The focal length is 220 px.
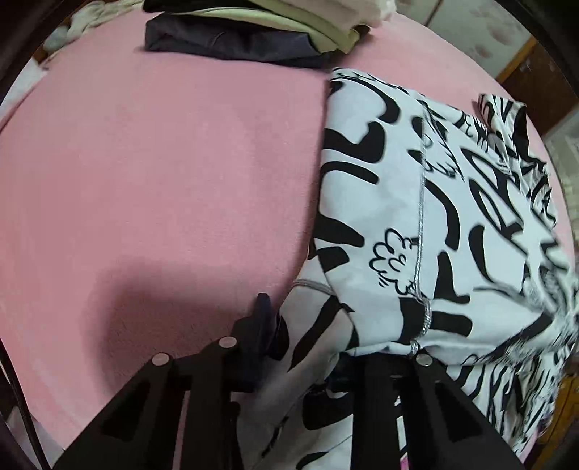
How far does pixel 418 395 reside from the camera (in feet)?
0.172

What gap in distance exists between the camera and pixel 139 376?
5.5 centimetres

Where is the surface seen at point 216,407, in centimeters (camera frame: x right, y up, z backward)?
(-2.0, -4.5, -4.7)

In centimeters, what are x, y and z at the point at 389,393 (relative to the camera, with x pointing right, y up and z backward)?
(3.2, -4.7, -5.4)

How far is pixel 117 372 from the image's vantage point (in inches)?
3.38

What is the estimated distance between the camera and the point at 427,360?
66 mm

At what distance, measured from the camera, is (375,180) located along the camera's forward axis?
0.454 ft

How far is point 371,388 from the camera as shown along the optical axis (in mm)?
57

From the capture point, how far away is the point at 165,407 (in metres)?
0.047

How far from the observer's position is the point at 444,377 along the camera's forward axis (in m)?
0.056

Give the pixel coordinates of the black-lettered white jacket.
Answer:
(427, 224)
